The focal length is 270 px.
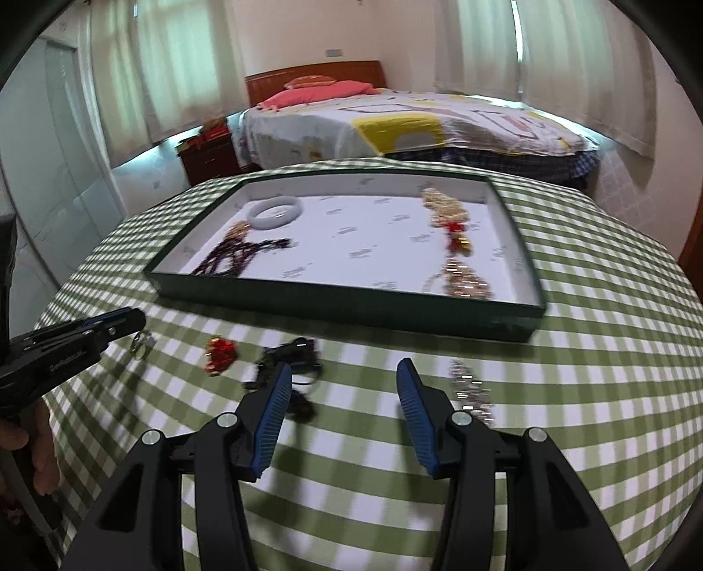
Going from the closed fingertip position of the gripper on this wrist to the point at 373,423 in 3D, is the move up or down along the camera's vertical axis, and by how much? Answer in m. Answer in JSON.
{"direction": "down", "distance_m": 0.027}

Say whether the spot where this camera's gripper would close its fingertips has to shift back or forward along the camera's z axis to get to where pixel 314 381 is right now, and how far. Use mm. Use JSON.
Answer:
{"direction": "forward", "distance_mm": 24}

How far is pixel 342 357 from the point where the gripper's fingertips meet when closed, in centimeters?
3.3

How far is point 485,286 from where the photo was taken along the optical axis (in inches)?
6.84

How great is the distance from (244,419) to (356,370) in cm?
8.9

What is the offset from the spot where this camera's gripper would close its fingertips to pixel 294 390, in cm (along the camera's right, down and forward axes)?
(-2.8, 1.3, 1.5)

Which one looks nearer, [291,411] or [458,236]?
[291,411]

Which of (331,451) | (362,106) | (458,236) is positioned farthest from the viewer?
(362,106)

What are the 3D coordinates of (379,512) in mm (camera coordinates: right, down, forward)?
(17, 98, 96)

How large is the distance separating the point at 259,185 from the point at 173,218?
0.190 metres

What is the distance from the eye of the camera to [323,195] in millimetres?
333

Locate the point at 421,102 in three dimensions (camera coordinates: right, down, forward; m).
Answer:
(0.315, -0.801, 0.829)

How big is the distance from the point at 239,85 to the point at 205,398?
2.498m

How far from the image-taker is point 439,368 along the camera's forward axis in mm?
148

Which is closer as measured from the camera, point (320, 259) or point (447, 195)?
point (320, 259)

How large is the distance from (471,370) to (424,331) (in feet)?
0.131

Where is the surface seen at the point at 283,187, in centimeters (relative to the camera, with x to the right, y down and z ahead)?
(-8.1, -15.7, 34.0)

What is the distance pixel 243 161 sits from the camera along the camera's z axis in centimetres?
206.0

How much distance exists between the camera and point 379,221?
0.883 feet

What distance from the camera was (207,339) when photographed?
0.610ft

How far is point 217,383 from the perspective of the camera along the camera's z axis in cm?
15.8

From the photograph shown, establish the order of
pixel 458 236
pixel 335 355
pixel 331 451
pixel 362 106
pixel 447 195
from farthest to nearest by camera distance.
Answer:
pixel 362 106, pixel 447 195, pixel 458 236, pixel 335 355, pixel 331 451

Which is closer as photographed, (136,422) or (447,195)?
(136,422)

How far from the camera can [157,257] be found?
22.7 centimetres

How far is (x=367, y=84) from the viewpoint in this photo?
169.7 cm

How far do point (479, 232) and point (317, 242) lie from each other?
16.1 cm

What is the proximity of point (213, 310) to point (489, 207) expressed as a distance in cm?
30.1
